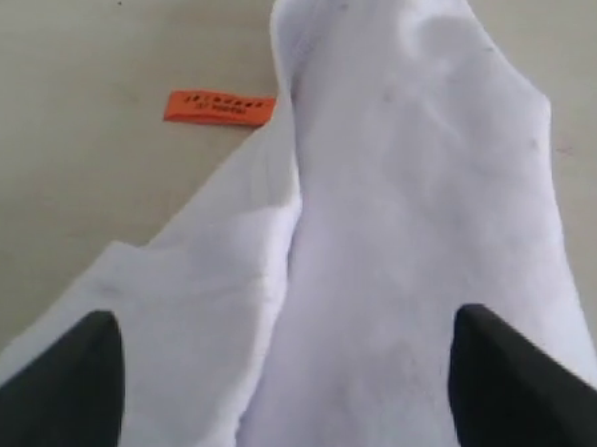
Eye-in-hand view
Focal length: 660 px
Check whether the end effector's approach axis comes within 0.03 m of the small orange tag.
no
